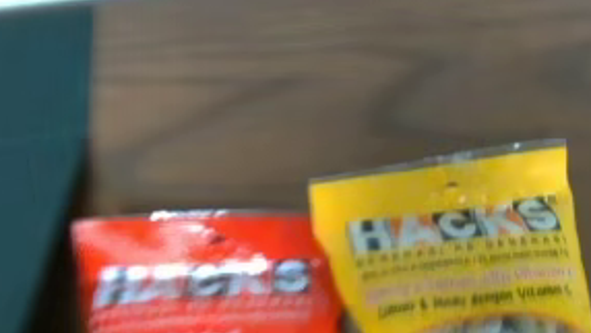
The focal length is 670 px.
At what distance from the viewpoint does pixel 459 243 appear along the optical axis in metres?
0.266

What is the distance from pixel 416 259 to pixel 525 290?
0.044m

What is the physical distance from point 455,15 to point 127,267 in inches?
8.04

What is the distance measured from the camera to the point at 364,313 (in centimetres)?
25.6

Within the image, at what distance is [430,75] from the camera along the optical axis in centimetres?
33.4

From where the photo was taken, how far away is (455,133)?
0.318 m

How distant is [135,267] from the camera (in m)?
0.284

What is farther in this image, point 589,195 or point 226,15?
point 226,15

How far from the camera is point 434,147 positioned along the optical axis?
316 millimetres

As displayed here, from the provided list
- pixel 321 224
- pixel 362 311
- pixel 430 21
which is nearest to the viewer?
pixel 362 311

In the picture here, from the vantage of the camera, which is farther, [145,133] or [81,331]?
[145,133]

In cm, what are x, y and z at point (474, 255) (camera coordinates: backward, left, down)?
(-26.1, -7.2, 3.5)

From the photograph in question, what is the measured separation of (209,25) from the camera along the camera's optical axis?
1.183 ft

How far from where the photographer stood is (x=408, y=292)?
0.253 m

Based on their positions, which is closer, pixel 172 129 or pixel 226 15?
pixel 172 129

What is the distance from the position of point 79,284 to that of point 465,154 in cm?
18.6

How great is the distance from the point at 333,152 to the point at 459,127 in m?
0.062

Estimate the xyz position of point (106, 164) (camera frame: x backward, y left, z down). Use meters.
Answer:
(-0.330, 0.089, 0.000)

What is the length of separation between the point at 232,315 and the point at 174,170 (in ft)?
0.292

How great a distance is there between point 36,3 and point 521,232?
0.909 feet

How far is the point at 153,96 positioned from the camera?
0.345 m

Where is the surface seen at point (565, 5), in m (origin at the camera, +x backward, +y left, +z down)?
(-0.345, -0.140, -0.083)

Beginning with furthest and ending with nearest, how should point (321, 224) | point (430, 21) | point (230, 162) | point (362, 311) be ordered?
point (430, 21)
point (230, 162)
point (321, 224)
point (362, 311)
